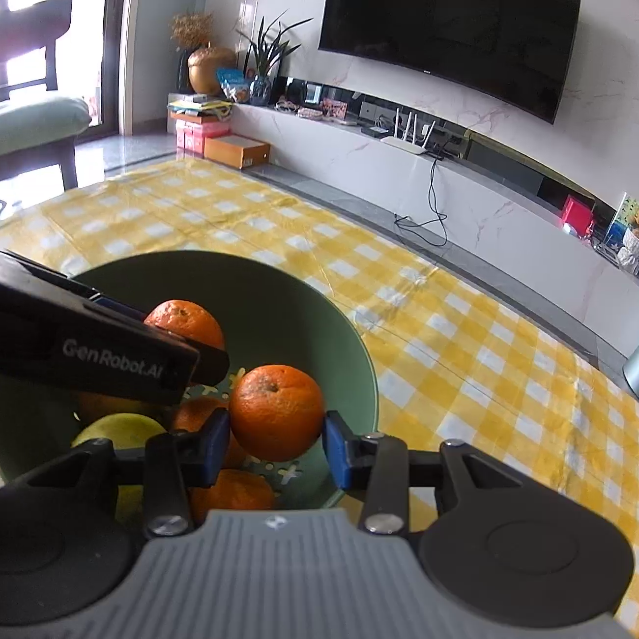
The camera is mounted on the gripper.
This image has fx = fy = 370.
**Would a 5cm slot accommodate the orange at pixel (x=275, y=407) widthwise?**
yes

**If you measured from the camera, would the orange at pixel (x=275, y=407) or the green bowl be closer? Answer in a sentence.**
Of the two, the orange at pixel (x=275, y=407) and the green bowl, the one nearest the camera is the orange.

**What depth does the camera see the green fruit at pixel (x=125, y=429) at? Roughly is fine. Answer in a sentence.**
Measured from the camera, the green fruit at pixel (x=125, y=429) is 16cm away.

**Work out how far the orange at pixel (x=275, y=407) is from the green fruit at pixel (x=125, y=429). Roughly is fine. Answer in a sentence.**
The distance separating the orange at pixel (x=275, y=407) and the green fruit at pixel (x=125, y=429) is roughly 8cm.

